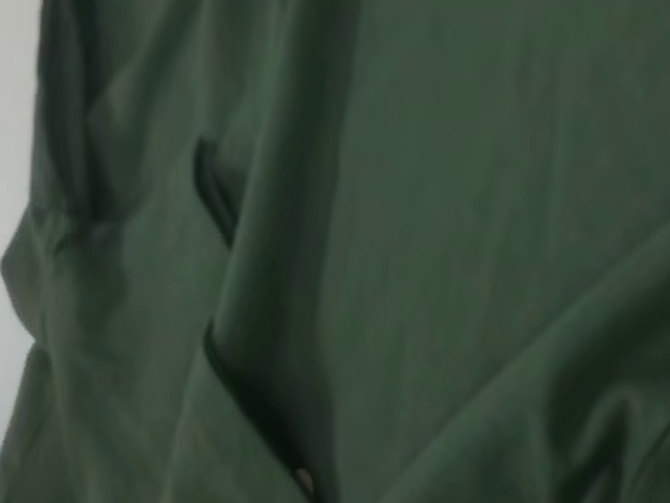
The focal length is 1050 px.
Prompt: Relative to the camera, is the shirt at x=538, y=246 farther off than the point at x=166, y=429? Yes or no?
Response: no

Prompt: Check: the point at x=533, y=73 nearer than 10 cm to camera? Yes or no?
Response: no

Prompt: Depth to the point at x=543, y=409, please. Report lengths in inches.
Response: approximately 9.8 in

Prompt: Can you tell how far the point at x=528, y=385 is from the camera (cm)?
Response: approximately 25.2 cm

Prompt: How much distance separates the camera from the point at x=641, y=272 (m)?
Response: approximately 0.242 m

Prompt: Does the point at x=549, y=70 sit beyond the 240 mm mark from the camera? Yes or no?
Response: yes

